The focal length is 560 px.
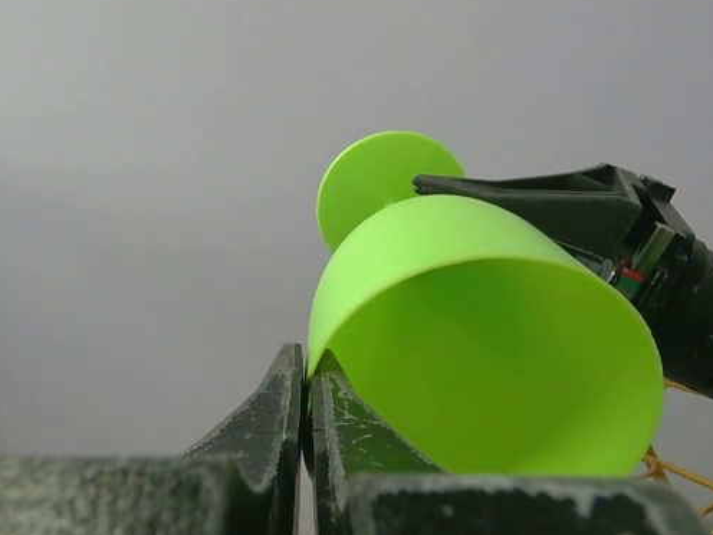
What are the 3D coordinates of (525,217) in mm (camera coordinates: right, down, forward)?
(61, -18, 209)

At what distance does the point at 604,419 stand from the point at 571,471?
1.6cm

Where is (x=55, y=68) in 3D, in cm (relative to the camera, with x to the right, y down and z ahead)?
(-33.9, -22.5, 61.7)

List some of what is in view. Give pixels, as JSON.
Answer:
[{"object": "glass", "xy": [490, 332]}]

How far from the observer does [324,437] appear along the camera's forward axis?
0.304 feet

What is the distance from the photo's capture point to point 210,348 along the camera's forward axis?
65.3cm

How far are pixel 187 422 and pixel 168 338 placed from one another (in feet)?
0.33

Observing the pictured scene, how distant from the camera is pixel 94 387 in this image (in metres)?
0.63

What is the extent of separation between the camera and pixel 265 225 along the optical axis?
66.4 cm

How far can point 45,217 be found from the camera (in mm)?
617

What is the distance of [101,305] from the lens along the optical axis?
0.63 meters

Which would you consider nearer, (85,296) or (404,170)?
(404,170)

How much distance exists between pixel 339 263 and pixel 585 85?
68.9cm

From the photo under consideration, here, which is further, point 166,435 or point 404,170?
point 166,435

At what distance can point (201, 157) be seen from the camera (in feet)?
2.13

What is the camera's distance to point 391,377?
0.582ft

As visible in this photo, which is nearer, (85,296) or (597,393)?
(597,393)

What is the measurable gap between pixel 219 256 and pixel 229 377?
0.472ft
